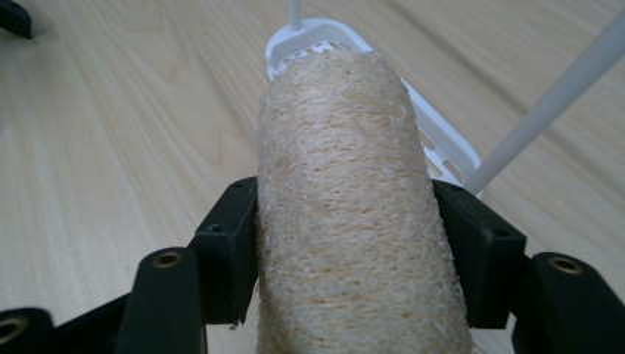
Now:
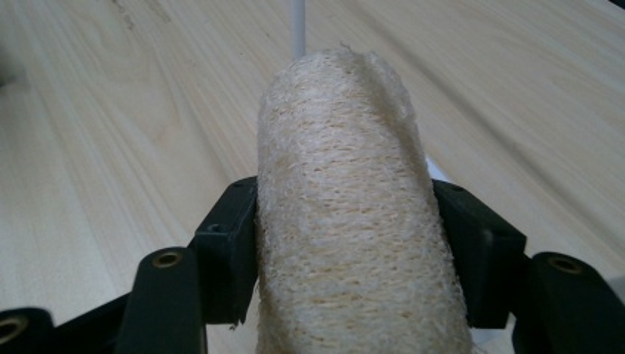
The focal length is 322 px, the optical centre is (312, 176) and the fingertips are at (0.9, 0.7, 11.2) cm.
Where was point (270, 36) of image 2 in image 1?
out of view
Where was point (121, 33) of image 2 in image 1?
out of view
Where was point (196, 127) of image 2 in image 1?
[204, 67]
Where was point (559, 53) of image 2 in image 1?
[537, 1]
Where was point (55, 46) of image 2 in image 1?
[79, 4]
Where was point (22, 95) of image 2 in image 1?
[52, 44]
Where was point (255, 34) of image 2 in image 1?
out of view
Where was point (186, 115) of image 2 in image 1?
[195, 58]
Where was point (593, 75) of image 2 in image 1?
[568, 20]
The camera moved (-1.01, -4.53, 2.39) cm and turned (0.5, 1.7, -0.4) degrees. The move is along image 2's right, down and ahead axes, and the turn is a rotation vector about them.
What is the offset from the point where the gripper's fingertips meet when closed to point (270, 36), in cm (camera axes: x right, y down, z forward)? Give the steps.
Same point in image 1: out of view, so can't triangulate
Estimated depth ≈ 24.2 cm
Right of the camera = (x - centre x) · depth / focal length = (270 - 312) · 24.2 / 322 = -3.2 cm
Down from the camera = (y - centre y) · depth / focal length = (36 - 176) · 24.2 / 322 = -10.5 cm
From the fingertips = (right, down, depth) - fingertips = (-3.2, -10.5, 24.2) - (0.9, 0.7, 11.2) = (-4.1, -11.2, 13.0) cm
Would the fingertips close on that exact spot? no
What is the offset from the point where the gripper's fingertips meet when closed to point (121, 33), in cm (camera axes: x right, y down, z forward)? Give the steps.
Same point in image 1: out of view, so can't triangulate
Estimated depth ≈ 24.2 cm
Right of the camera ≈ -14.5 cm
Down from the camera ≈ -10.9 cm
From the fingertips = (right, down, depth) - fingertips = (-14.5, -10.9, 24.2) - (0.9, 0.7, 11.2) = (-15.4, -11.6, 13.0) cm
Would the fingertips close on that exact spot? no
